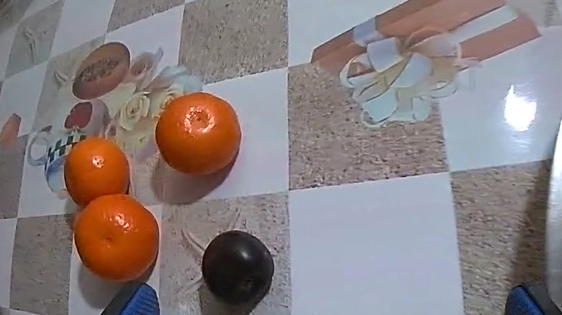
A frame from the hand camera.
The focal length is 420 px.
The dark plum measures thirty millimetres across.
Of the pair the counter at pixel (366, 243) and the steel bowl, the one farther out is the counter.
